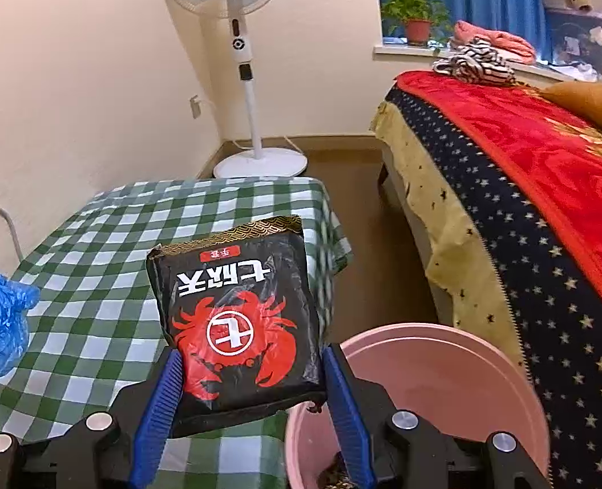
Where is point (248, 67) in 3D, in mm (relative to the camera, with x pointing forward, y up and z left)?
(1234, 692, 182)

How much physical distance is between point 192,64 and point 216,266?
137.4 centimetres

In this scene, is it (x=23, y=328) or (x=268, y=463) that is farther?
(x=268, y=463)

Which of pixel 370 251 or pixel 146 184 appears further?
pixel 370 251

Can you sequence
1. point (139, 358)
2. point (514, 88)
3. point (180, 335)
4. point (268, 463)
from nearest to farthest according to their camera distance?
point (180, 335)
point (268, 463)
point (139, 358)
point (514, 88)

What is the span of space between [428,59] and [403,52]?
130 mm

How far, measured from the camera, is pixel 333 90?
148.2cm

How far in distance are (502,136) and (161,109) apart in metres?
0.965

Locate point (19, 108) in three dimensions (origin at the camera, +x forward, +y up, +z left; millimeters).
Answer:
(427, 253, 472)

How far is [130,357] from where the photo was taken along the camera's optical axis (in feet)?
1.057

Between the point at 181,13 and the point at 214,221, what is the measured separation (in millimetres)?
1091

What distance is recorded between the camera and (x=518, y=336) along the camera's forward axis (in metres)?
0.313

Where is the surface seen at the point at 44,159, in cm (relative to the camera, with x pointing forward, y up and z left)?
(51.1, 17.0, 46.5)

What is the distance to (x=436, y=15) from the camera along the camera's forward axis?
1467mm

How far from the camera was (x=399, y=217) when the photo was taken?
3.882ft

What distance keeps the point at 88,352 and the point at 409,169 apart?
2.469 feet

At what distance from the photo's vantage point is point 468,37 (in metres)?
1.489

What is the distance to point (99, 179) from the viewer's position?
0.697 meters

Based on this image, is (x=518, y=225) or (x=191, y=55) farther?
(x=191, y=55)

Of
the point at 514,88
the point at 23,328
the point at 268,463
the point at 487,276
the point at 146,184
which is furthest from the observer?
the point at 514,88

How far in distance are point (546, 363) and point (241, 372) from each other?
0.304 meters

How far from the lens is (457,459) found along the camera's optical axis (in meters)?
0.067

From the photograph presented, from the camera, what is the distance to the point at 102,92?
2.236ft
